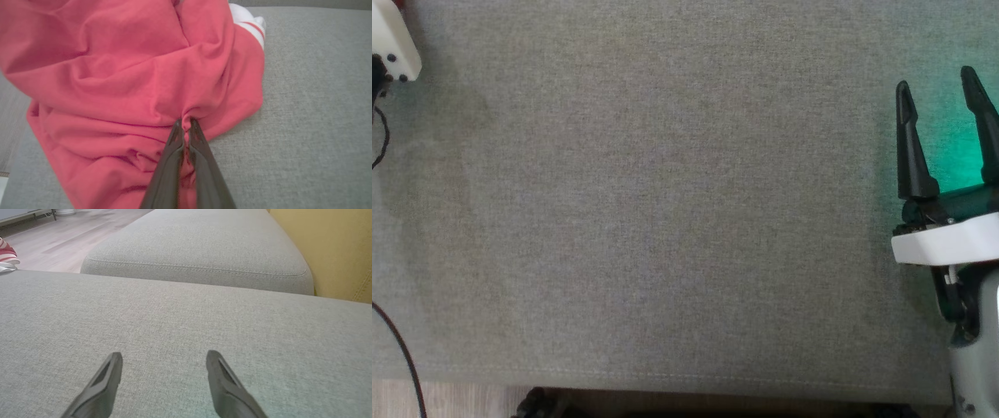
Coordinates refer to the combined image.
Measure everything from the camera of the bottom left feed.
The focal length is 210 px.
### Please tell me the depth of the yellow backrest near column 369, row 234 as seen from the camera. [cm] Answer in JSON.
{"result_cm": 38.7}

### Which is closer to where the photo was taken from, pixel column 320, row 243 or pixel column 185, row 412? Answer in JSON.
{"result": "pixel column 185, row 412"}

### In three-dimensional space, how far apart are the yellow backrest near column 369, row 234 and pixel column 320, row 243, in cm? Answer in JSON.
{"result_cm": 15.4}

### Who is nearer to the camera, pixel column 362, row 339 or pixel column 117, row 293? Answer in JSON.
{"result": "pixel column 362, row 339"}

### I want to know how far pixel column 234, row 232 is from the camera. [cm] Answer in JSON.
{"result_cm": 59.9}

### Pixel column 340, row 272 is how far from the camera, in cm? Answer in JSON.
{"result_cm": 44.4}

### Estimate how far from the lens pixel column 128, row 405 is. [cm] Answer in JSON.
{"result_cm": 12.4}

